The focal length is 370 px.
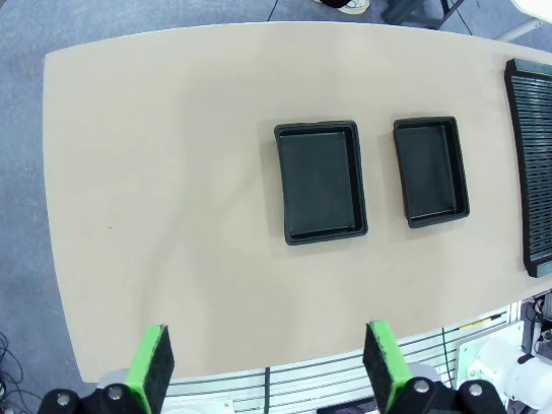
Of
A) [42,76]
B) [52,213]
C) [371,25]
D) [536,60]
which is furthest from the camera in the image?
[42,76]

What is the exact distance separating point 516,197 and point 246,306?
61.4cm

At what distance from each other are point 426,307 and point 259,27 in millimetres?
600

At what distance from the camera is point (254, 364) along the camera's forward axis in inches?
23.49

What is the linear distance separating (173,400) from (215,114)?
1.988 ft

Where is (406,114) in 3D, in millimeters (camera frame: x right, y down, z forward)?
(240, -171, 630)

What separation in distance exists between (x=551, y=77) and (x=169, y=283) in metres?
0.938

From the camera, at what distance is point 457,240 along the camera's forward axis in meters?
0.654

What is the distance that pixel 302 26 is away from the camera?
1.952 ft

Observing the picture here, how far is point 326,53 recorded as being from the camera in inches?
23.73

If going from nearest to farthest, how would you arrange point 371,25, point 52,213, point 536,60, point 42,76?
1. point 52,213
2. point 371,25
3. point 536,60
4. point 42,76

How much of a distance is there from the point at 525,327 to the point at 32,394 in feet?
9.000

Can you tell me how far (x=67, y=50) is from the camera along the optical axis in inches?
20.78

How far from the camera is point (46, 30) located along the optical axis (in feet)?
4.192

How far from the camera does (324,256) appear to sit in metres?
0.611

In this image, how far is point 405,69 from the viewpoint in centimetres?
62.8

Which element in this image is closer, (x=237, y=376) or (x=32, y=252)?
(x=237, y=376)

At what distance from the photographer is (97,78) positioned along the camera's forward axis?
540 millimetres

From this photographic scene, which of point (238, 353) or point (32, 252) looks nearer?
point (238, 353)

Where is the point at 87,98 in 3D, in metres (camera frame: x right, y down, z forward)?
(-0.314, -0.183, 0.539)

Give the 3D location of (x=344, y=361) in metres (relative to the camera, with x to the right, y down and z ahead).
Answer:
(0.156, 0.348, 0.765)

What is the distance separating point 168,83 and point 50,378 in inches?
61.69

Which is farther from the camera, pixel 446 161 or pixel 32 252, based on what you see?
pixel 32 252
